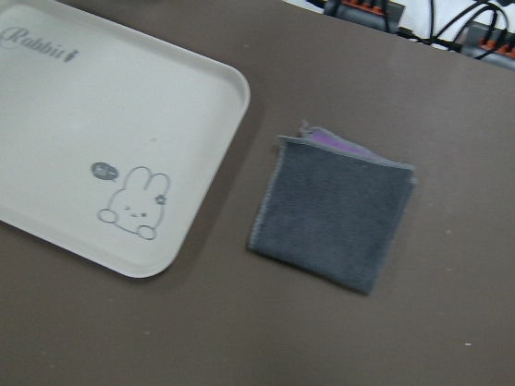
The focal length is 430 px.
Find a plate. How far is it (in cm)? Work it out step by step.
Location: (120, 120)
Opposite edges: (53, 242), (132, 30)
Apparent span = √((132 − 53)² + (242 − 30)²) = 226 px
Actual span ≈ 22.9 cm
Distance from the camera = focal length × actual span / apparent span = 430 × 22.9 / 226 = 43.6 cm
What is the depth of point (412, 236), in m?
0.40
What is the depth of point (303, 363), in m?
0.38
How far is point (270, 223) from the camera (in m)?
0.39
